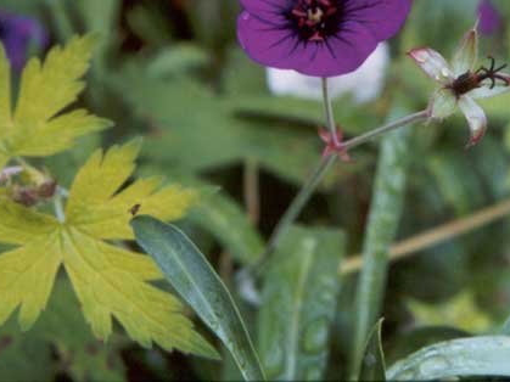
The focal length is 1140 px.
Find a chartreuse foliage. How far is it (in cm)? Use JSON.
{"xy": [37, 224], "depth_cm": 22.2}
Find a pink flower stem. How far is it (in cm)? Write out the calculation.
Location: (318, 177)
Edges: (237, 279), (420, 111)
Apparent size = √((420 − 237)² + (279 − 111)²) = 248 px
Physical size ≈ 5.3 cm
Distance = focal length × physical size / apparent size = 1140 × 5.3 / 248 = 24.4 cm
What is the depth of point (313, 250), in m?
0.29
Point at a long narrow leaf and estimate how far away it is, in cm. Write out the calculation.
Location: (380, 232)
Edges: (353, 376), (402, 108)
Apparent size = √((402 − 353)² + (376 − 108)²) = 272 px
Physical size ≈ 6.7 cm
Distance = focal length × physical size / apparent size = 1140 × 6.7 / 272 = 28.1 cm
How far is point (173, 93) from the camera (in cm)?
33.9
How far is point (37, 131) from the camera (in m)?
0.24
